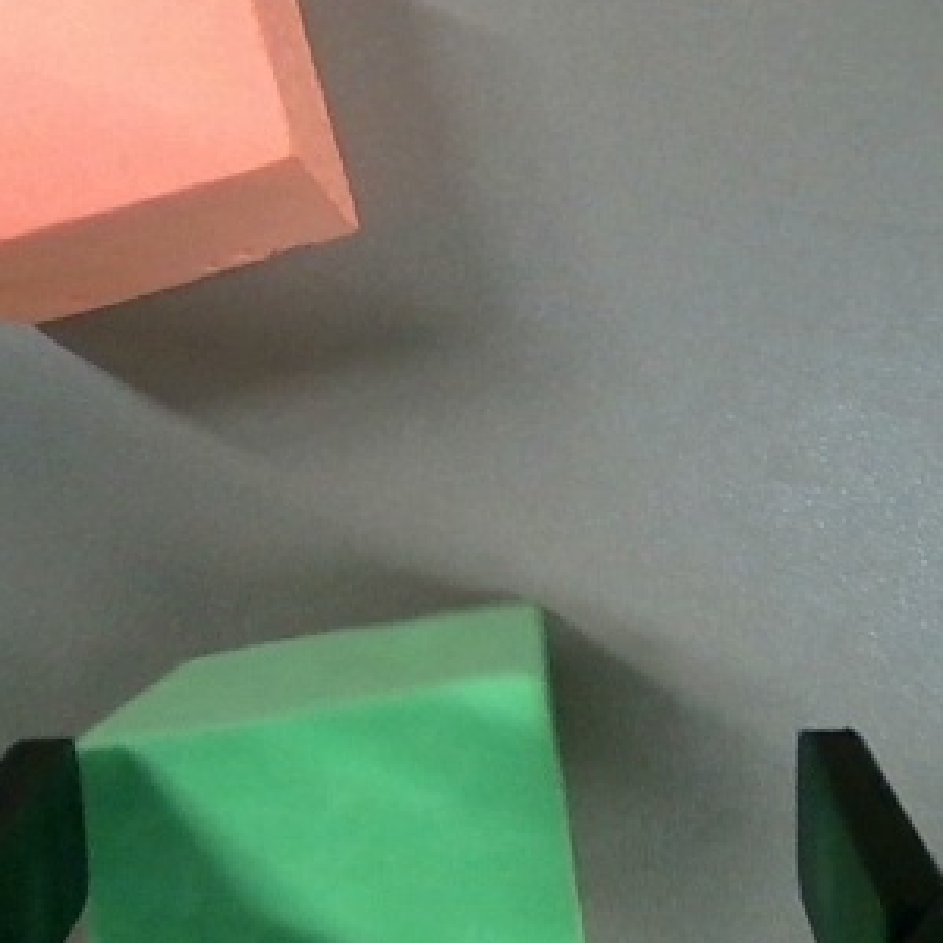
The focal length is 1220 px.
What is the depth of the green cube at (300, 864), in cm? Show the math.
Physical size: about 5.8 cm
Endpoints: (89, 890), (569, 832)
Size in the image = sqrt((569 - 89)^2 + (890 - 832)^2) = 483 px
Distance = focal length * physical size / size in the image = 1220 * 5.8 / 483 = 14.7 cm
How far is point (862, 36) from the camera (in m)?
0.218
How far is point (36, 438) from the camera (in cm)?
21.5
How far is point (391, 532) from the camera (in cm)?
21.1
